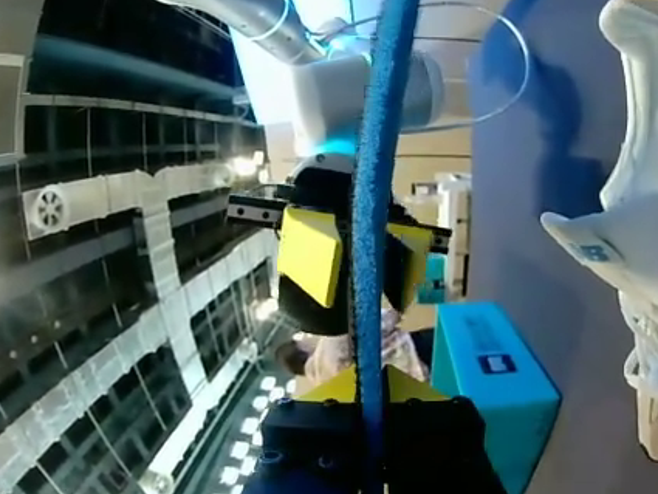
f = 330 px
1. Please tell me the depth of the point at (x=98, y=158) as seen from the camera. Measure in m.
About 3.406 m.
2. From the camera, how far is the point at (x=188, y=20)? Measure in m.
About 4.043 m.
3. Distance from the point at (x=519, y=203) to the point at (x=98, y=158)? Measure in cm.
About 459.0 cm.
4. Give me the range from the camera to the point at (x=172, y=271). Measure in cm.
About 449.3 cm.
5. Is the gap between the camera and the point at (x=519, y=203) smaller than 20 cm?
No.
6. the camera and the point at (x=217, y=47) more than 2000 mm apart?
Yes.
